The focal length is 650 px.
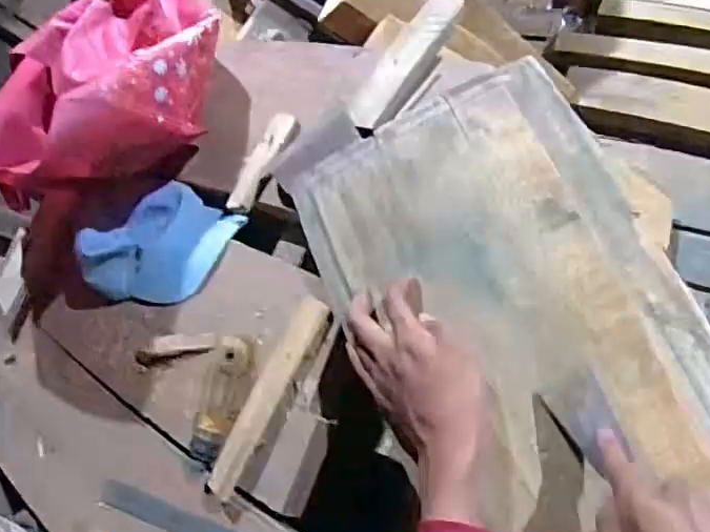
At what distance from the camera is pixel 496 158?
0.575 m

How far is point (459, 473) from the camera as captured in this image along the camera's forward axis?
449mm

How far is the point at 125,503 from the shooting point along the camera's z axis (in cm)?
64.0

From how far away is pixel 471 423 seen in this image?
454mm

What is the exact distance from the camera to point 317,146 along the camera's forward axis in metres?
0.689

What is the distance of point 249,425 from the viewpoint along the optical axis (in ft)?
1.928

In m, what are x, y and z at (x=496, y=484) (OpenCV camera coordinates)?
(0.107, 0.170, 0.475)

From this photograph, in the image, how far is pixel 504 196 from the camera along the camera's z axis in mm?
557

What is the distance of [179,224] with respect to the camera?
77.2 cm

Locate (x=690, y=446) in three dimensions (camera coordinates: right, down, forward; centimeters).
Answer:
(25.1, 13.6, 42.5)

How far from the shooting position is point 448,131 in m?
0.607
